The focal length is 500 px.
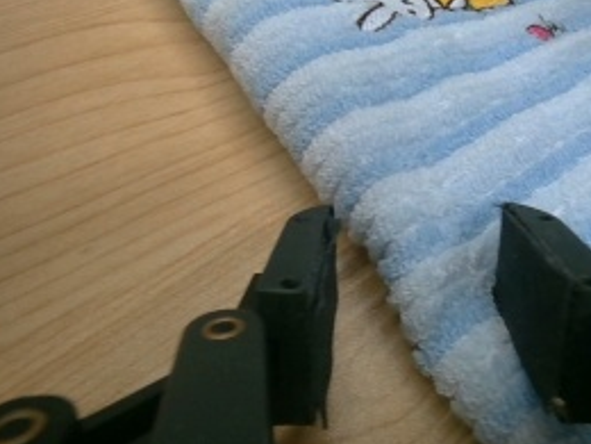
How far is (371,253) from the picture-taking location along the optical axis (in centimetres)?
10.2

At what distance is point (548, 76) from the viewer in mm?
127

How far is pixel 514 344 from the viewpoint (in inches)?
3.25

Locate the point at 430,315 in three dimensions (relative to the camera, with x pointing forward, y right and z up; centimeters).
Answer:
(8.8, 2.5, -1.7)

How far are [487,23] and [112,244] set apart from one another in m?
0.118

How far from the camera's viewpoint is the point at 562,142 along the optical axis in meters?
0.118

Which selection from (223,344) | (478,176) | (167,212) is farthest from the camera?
(167,212)

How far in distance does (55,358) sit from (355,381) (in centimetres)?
6.1

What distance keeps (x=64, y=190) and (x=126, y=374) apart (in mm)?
50

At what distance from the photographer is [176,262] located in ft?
0.386

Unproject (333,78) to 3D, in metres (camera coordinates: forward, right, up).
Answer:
(0.123, 0.010, 0.036)

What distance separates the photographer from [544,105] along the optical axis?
0.403ft

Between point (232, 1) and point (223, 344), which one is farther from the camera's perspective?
point (232, 1)

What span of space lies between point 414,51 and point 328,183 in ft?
0.167

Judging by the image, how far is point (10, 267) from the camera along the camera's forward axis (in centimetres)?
11.9

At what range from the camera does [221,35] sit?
0.138 meters

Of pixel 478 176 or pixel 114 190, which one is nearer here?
pixel 478 176

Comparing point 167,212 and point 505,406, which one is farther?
point 167,212

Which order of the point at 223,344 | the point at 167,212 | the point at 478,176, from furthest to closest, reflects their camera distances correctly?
the point at 167,212, the point at 478,176, the point at 223,344

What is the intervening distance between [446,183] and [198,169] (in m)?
0.064

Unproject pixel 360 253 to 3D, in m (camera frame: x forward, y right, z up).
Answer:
(0.103, 0.014, -0.007)

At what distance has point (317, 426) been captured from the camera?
0.099m
